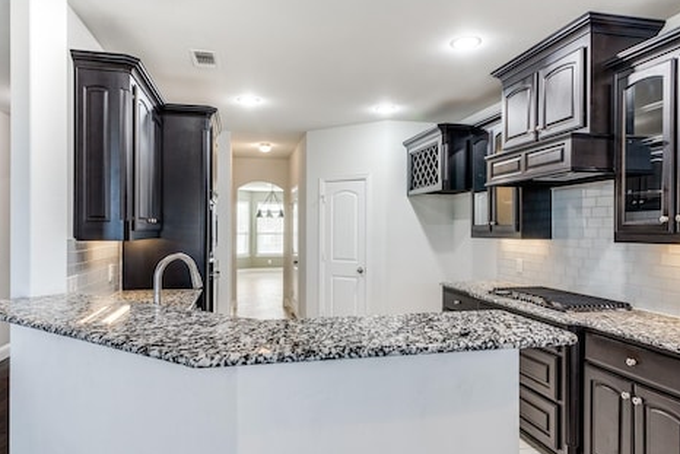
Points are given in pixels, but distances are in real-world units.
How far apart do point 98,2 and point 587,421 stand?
3.47m

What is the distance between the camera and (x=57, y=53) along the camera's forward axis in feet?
7.78

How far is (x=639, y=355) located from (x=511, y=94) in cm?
182

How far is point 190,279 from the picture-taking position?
394 cm

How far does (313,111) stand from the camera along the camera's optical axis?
5039mm

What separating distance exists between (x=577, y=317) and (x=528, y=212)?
113cm

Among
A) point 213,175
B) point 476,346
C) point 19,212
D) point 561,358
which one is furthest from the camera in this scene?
point 213,175

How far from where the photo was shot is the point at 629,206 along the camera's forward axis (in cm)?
253

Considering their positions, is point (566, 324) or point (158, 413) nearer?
point (158, 413)

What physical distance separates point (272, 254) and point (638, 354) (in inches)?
523

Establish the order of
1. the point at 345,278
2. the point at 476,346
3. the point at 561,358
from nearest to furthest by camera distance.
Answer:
the point at 476,346
the point at 561,358
the point at 345,278

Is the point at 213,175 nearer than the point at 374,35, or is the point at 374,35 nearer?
the point at 374,35

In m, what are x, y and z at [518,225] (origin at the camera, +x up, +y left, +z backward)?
(0.01, -1.36, -3.65)

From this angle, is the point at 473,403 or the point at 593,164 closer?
the point at 473,403

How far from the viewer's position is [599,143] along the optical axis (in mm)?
2597

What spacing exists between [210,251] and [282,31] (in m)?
1.87

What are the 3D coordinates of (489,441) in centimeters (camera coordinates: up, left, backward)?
(-72, -50, -162)

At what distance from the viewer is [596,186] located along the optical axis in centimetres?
320

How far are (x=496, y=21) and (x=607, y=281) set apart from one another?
178 cm

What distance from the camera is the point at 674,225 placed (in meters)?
2.24

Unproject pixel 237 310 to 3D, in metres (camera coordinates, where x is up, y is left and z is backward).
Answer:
(-1.35, 1.66, -7.85)

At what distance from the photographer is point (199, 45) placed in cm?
320

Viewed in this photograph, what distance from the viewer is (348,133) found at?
5.71m
